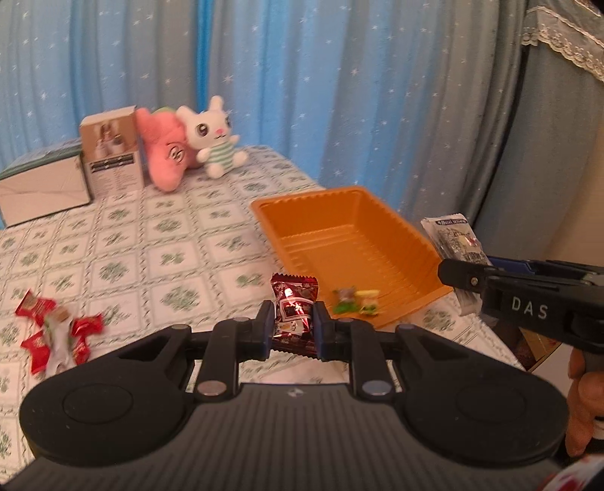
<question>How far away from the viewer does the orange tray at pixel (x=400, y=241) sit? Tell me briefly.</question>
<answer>Maybe 414 millimetres.</answer>
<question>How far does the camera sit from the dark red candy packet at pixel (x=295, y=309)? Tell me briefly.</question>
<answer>Somewhere near 143 millimetres.</answer>
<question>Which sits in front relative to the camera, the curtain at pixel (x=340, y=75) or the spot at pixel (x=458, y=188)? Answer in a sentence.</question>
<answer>The curtain at pixel (x=340, y=75) sits closer.</answer>
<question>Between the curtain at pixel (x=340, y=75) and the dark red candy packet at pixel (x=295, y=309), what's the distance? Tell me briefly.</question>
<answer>Somewhere around 882 millimetres.</answer>
